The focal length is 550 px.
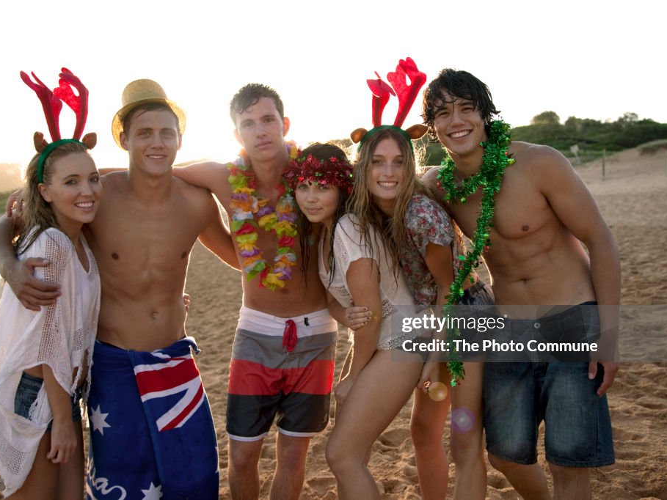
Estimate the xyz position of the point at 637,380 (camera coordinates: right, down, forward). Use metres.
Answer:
(2.84, 1.22, 5.24)

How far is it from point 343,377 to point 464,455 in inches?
30.2

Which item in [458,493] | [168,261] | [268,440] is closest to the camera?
[458,493]

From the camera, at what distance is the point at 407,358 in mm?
2930

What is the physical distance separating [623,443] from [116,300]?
3.76 m

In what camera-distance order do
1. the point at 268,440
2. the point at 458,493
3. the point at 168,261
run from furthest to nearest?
the point at 268,440 → the point at 168,261 → the point at 458,493

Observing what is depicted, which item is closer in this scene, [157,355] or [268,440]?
[157,355]

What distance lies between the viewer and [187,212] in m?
3.57

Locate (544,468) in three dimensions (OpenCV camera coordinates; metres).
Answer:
(1.50, 1.56, 3.97)

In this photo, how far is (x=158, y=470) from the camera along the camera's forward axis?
3.20m

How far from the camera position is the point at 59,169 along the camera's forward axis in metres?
2.90

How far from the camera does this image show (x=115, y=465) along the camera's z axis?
3.12 m

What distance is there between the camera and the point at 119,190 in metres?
3.43

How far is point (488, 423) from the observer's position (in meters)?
3.06

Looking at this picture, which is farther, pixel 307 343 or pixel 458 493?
pixel 307 343

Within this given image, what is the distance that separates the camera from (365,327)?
2926 mm

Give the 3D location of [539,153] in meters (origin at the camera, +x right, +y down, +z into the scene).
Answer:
(1.14, -0.53, 3.08)

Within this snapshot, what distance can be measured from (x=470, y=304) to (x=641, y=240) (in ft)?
33.1

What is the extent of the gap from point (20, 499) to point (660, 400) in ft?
15.8

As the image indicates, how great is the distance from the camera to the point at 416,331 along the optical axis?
297cm

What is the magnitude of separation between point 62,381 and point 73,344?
0.19 m

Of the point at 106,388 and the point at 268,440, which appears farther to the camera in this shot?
the point at 268,440

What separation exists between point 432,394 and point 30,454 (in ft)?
6.80
